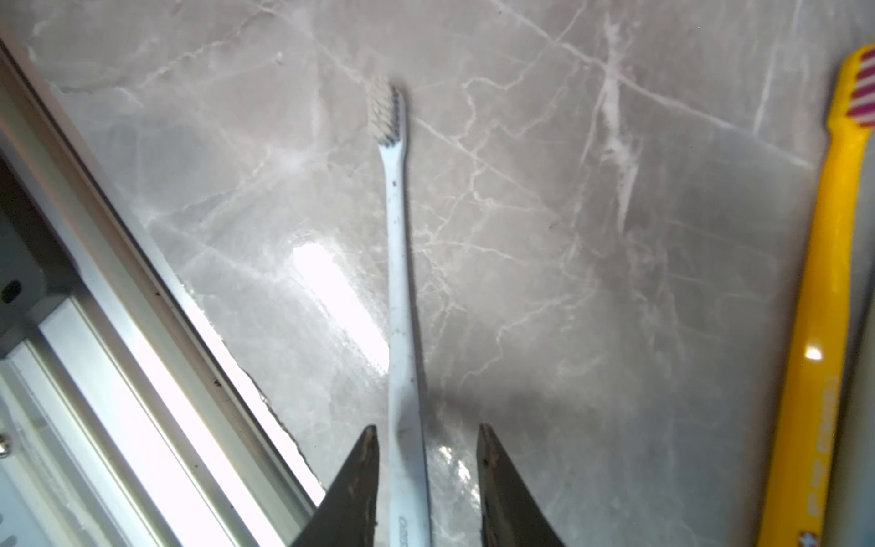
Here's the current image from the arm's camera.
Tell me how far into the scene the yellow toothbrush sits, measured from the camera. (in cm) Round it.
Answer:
10
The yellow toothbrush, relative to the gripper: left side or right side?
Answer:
right
